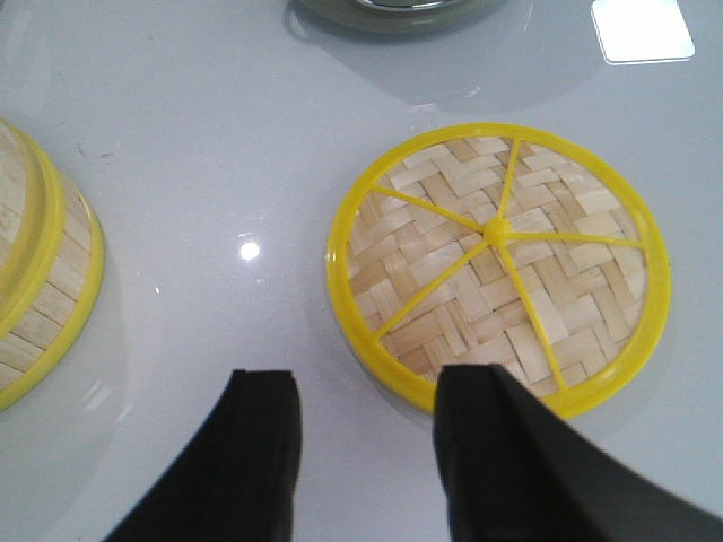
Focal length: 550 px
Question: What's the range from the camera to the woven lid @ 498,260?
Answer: about 13.7 inches

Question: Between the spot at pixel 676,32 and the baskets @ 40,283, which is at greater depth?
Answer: the spot at pixel 676,32

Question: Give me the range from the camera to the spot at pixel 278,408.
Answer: about 3.8 inches

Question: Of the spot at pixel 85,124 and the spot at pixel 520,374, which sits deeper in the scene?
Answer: the spot at pixel 85,124

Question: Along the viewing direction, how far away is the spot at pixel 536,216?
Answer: about 14.3 inches

